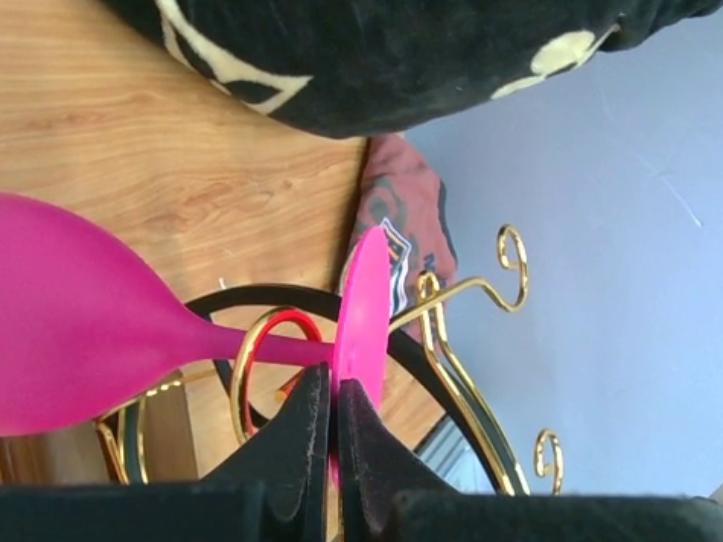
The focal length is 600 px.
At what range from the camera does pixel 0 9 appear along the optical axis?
349 mm

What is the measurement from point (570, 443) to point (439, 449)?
0.632 ft

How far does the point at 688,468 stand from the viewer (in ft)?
2.597

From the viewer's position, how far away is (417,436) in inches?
31.39

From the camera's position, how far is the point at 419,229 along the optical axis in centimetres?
73.5

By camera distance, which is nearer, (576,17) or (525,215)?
(576,17)

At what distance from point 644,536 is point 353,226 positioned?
0.650 m

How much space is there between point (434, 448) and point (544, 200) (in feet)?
1.209

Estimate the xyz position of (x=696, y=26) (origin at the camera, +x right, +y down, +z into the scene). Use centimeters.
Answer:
(35.4, -25.8, 65.4)

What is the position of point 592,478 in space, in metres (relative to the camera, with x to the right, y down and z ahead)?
(0.338, 0.303, 0.862)

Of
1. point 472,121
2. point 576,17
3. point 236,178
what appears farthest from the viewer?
point 472,121

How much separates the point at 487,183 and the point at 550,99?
0.418 ft

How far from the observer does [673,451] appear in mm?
795

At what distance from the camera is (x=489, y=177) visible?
31.56 inches

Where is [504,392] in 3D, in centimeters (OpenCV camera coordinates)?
(21.3, 18.1, 88.7)

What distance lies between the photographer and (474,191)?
2.681 ft

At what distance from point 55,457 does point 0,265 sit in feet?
0.746

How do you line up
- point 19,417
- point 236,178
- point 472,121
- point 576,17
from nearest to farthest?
1. point 19,417
2. point 576,17
3. point 236,178
4. point 472,121

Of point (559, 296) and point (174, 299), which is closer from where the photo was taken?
point (174, 299)

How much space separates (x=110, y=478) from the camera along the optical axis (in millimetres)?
367

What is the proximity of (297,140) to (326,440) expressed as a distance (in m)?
0.529

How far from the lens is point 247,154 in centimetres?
53.1

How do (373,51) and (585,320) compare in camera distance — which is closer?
(373,51)
